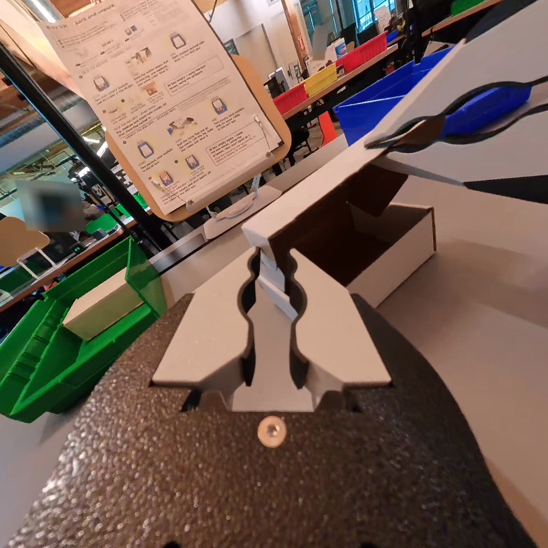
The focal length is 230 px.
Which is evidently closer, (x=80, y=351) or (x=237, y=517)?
(x=237, y=517)

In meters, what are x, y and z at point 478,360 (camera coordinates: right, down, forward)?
(0.139, 0.059, 0.156)

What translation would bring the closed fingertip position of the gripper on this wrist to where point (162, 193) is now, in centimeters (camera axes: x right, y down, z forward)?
(-23.0, -15.1, 32.1)

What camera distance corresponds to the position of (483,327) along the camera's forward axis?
17.0cm

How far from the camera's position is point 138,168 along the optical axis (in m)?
0.468

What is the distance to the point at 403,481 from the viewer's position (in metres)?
0.043

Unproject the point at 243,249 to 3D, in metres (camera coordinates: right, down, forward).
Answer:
(-0.059, -0.048, 0.449)

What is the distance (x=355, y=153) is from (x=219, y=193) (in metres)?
0.385

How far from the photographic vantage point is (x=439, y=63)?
11.0 centimetres

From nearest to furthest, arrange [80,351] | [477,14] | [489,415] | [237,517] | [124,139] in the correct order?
[237,517] < [489,415] < [80,351] < [124,139] < [477,14]

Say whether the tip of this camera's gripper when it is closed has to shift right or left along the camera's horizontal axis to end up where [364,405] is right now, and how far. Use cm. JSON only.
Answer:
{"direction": "right", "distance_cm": 2.3}

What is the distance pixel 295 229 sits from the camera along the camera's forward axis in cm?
21.2

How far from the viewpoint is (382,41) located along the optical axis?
5.594 feet

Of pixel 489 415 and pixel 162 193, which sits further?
pixel 162 193

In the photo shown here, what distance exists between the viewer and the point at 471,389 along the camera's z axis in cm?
14.7

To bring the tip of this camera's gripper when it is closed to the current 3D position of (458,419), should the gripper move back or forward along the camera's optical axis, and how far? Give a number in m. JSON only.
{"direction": "back", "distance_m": 0.097}

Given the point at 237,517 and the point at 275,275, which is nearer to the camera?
the point at 237,517

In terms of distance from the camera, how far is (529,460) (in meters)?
0.117

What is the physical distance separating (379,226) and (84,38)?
2.243ft

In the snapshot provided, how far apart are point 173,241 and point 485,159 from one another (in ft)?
10.157

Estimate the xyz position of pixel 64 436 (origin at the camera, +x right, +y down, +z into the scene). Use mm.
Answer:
(-262, 203, 288)

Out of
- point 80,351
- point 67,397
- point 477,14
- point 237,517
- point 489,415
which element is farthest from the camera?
point 477,14

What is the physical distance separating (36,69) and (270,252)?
6653 millimetres

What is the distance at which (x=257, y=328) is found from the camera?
0.902ft

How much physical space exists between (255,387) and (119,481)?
7.38 inches

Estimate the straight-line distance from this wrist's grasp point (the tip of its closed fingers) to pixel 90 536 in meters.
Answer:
0.132

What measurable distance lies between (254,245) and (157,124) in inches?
18.64
